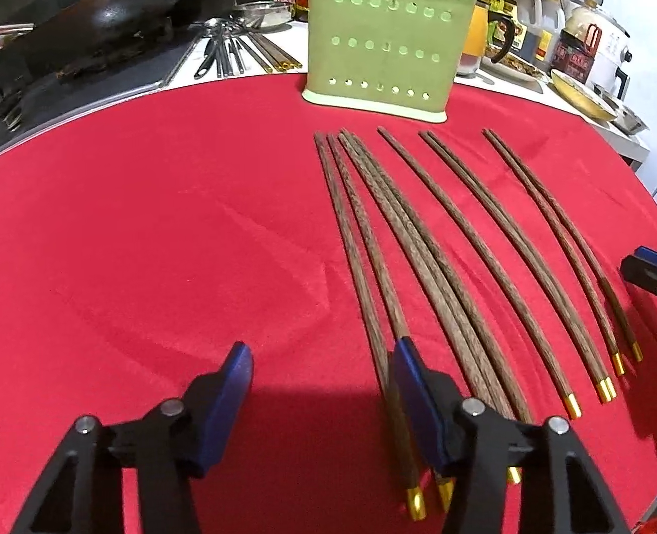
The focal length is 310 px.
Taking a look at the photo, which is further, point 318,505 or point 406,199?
point 406,199

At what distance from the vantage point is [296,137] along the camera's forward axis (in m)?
0.22

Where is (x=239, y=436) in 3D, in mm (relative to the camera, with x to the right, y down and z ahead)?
(-36, 70, 110)

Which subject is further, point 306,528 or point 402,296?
point 402,296

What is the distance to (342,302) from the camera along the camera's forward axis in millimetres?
148

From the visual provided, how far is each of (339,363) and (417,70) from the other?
242 millimetres

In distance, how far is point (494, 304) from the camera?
153mm

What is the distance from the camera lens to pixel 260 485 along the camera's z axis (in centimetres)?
9.9

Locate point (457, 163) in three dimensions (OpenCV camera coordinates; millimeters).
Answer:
(103, -83, 222)

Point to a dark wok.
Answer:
(121,10)

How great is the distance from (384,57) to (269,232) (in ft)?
0.60

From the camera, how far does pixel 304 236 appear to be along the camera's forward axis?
16.9 centimetres

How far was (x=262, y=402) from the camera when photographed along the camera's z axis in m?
0.12

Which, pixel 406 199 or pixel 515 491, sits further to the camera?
pixel 406 199

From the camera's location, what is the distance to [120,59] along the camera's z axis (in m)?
0.34

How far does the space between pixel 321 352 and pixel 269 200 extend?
0.322 feet

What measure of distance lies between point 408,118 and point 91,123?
341 mm

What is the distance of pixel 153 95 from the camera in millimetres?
271

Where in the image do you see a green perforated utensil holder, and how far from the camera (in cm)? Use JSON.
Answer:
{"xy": [387, 42], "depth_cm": 20.4}

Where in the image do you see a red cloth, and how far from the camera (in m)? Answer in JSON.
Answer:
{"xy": [131, 236], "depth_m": 0.161}
